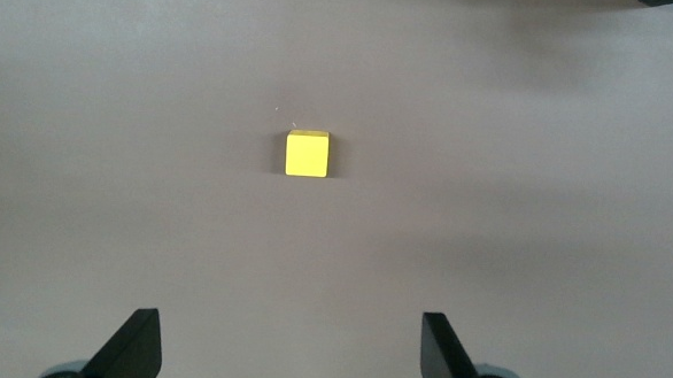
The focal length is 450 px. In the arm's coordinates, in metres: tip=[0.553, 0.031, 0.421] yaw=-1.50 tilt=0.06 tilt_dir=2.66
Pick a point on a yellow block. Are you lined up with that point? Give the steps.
Yellow block: pixel (307, 147)
Going straight down, the gripper lands at: (322, 158)
Offset right in the image ≈ -0.018 m
Offset up in the image ≈ 0.013 m
Image right, in the arm's axes = (cos(yaw), sin(yaw)) = (cos(-1.50), sin(-1.50)) = (0.071, -0.997)
Image up, in the arm's axes = (-sin(yaw), cos(yaw)) = (0.997, 0.071)
Move = offset right × image right + offset up × image up = -0.018 × (0.071, -0.997) + 0.013 × (0.997, 0.071) = (0.012, 0.019) m
New position = tip + move = (0.553, 0.031) + (0.012, 0.019) = (0.565, 0.050) m
Length of the move = √(0.012² + 0.019²) = 0.022 m
Lined up (within 0.02 m)? 0.022 ≥ 0.02, so no
